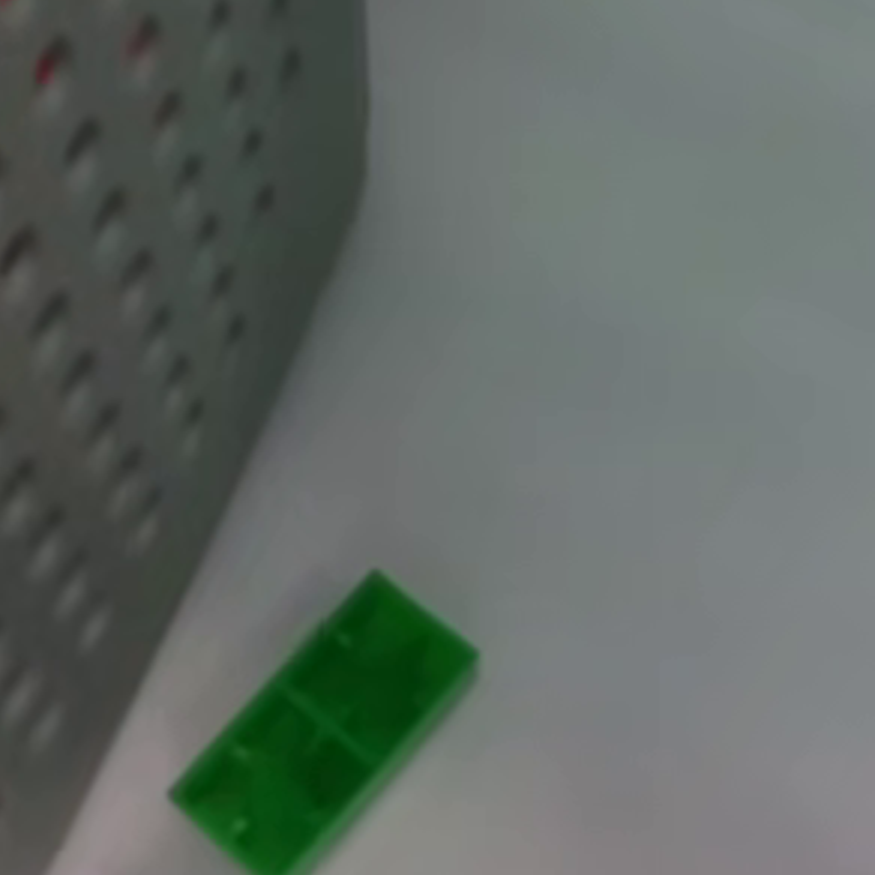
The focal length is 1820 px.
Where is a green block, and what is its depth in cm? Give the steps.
Position in the image: (364, 690)
Edge pixels: (270, 683), (384, 780)
Apparent size = sqrt((384 - 270)^2 + (780 - 683)^2) = 150 px
Actual size: about 1.7 cm
Depth = focal length * actual size / apparent size = 1820 * 1.7 / 150 = 20.6 cm
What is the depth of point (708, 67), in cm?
25.4
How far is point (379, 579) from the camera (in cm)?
20.3
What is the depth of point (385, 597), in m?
0.203
